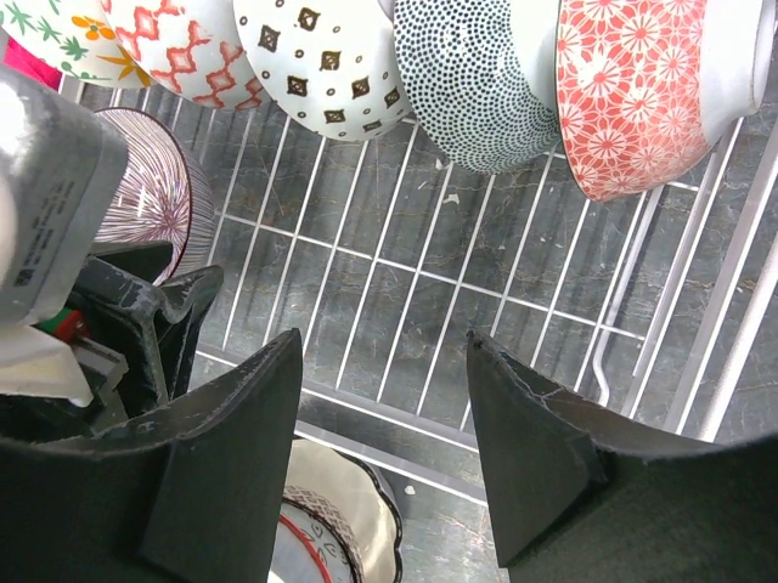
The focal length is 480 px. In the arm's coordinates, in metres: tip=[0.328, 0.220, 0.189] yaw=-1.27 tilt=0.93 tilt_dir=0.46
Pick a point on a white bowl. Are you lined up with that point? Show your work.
White bowl: pixel (185, 41)
Where the gripper would land, going straight down: (439, 324)
Gap right in the image ≈ -0.110 m
Gap up in the image ≈ 0.140 m
Image right, in the arm's axes = (cos(yaw), sin(yaw)) = (cos(-1.27), sin(-1.27)) = (0.296, -0.955)
Image up, in the arm's axes = (-sin(yaw), cos(yaw)) = (0.955, 0.296)
Move = gap right · image right + gap up · image up = -0.110 · (0.296, -0.955) + 0.140 · (0.955, 0.296) = (0.101, 0.146) m
Goal = tip + move = (0.328, 0.220) + (0.101, 0.146) = (0.429, 0.366) m
Length of the move = √(0.101² + 0.146²) = 0.178 m
Lined up (within 0.02 m)? 0.178 ≥ 0.02, so no
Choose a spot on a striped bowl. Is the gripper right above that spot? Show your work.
Striped bowl: pixel (163, 199)
Where the gripper would land, going straight down: (439, 324)
Gap right in the image ≈ -0.157 m
Gap up in the image ≈ 0.076 m
Image right, in the arm's axes = (cos(yaw), sin(yaw)) = (cos(-1.27), sin(-1.27)) = (0.296, -0.955)
Image up, in the arm's axes = (-sin(yaw), cos(yaw)) = (0.955, 0.296)
Move = gap right · image right + gap up · image up = -0.157 · (0.296, -0.955) + 0.076 · (0.955, 0.296) = (0.026, 0.172) m
Goal = tip + move = (0.328, 0.220) + (0.026, 0.172) = (0.354, 0.392) m
Length of the move = √(0.026² + 0.172²) = 0.174 m
Lined up (within 0.02 m)? 0.174 ≥ 0.02, so no
